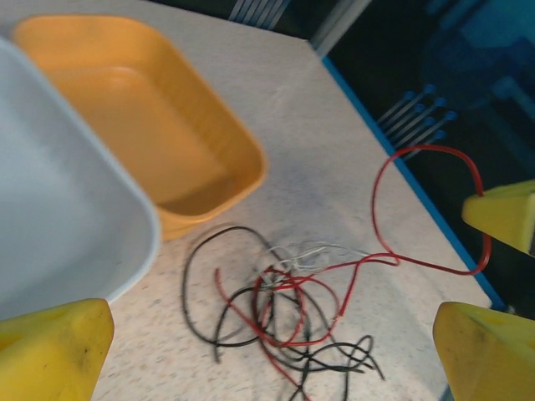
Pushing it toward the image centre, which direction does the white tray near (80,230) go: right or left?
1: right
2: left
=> 1
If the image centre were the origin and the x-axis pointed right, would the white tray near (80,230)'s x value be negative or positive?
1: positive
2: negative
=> 2
